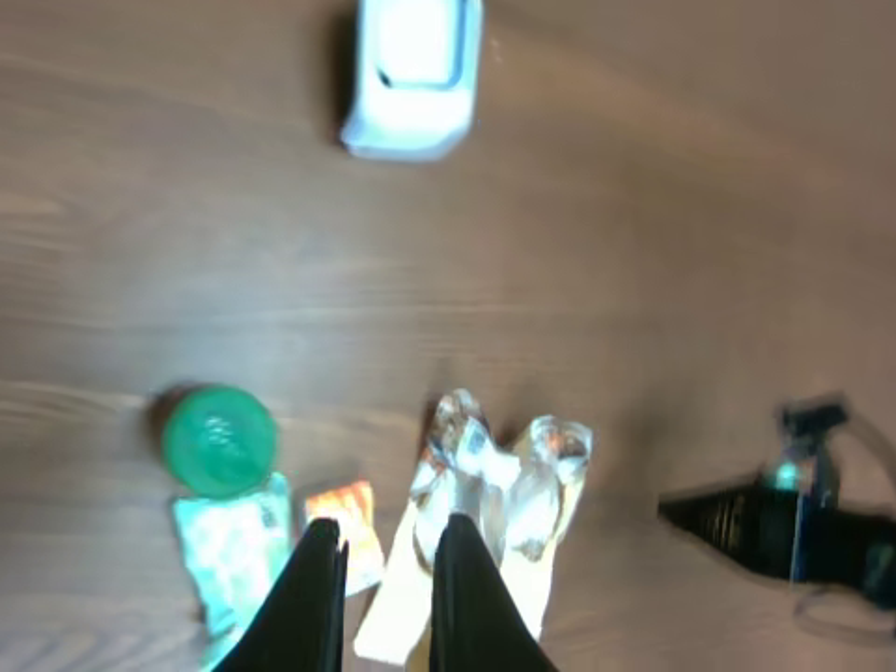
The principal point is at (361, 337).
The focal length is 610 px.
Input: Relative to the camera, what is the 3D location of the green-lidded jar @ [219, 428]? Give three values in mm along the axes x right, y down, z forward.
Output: -82, 53, 353
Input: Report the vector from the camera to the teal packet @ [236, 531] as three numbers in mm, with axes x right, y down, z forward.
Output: -84, 131, 411
